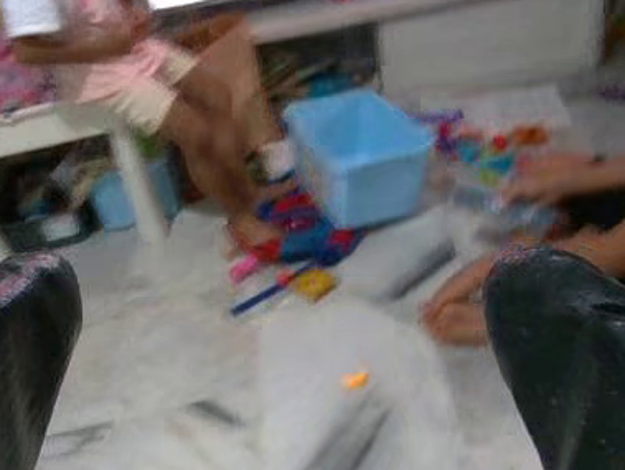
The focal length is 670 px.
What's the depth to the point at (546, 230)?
approx. 1.222m
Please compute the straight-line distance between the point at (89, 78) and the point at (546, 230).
approx. 0.894m
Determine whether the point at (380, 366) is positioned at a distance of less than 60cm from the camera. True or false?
false
